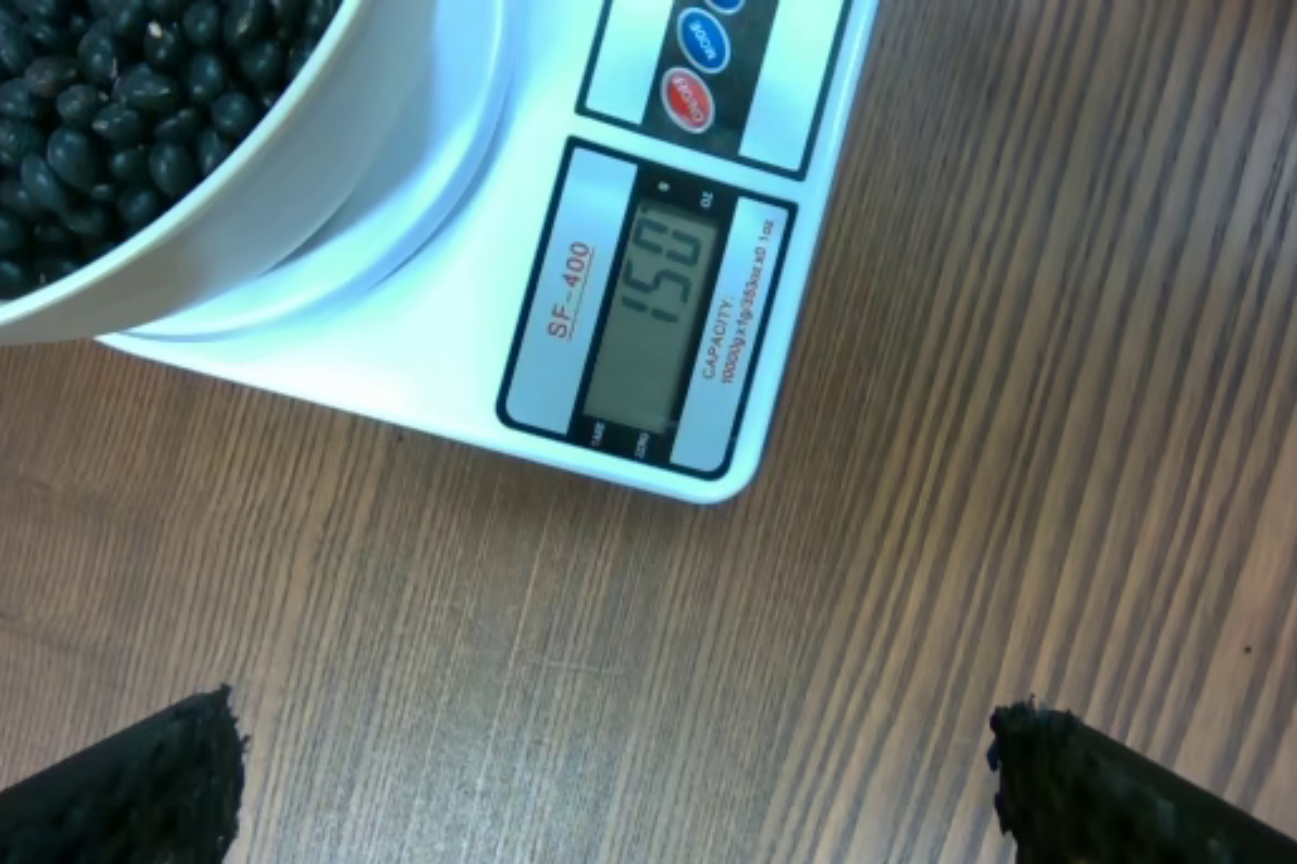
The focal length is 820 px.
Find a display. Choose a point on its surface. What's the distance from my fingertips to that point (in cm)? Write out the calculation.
Where the fingertips would meet: at (631, 745), depth ≈ 9.5 cm
Display: at (645, 348), depth ≈ 18.8 cm
Ahead = object depth - fingertip depth = 18.8 - 9.5 = 9.3 cm
Right of the fingertips ≈ 0.2 cm
Down from the fingertips ≈ -5.8 cm
Distance = √(ahead² + right² + down²) = √(9.3² + 0.2² + (-5.8)²) = 11.0 cm
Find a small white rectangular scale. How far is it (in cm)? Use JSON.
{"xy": [572, 338], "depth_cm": 18.7}
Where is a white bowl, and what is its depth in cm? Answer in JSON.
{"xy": [275, 190], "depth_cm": 11.8}
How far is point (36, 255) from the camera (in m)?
0.160
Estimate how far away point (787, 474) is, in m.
0.206
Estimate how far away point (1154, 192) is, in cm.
20.3
